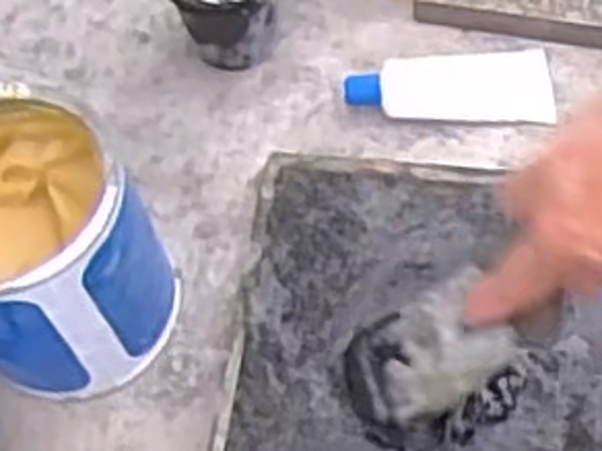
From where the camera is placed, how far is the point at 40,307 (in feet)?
1.741

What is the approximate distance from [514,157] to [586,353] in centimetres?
12.5

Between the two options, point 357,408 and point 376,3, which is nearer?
point 357,408

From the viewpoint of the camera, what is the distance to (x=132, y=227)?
550 mm

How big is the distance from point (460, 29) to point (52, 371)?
0.930 feet

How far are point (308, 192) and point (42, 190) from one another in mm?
129

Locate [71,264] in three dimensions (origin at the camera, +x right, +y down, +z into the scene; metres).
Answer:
(-0.093, 0.016, 0.524)

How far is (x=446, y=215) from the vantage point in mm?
618

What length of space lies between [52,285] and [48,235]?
0.062 metres

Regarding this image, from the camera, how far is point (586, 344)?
0.576m

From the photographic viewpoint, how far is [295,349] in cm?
59.2

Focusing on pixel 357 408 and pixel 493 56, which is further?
pixel 493 56

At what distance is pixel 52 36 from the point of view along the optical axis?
0.717 meters

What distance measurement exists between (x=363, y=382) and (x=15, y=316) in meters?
0.151

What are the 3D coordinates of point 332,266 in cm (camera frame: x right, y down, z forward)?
(1.6, 2.0, 61.0)

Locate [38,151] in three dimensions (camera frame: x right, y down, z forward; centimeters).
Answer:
(-11.8, -3.4, 58.3)

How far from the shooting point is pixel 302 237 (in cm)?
62.0

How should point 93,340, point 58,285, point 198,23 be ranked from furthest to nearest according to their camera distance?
point 198,23 > point 93,340 > point 58,285

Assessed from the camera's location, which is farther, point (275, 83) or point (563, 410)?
point (275, 83)

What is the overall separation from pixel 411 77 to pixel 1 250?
0.228 m

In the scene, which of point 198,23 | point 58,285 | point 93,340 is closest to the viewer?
point 58,285

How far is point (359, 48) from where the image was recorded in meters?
0.697

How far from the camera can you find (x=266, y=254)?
0.618 m
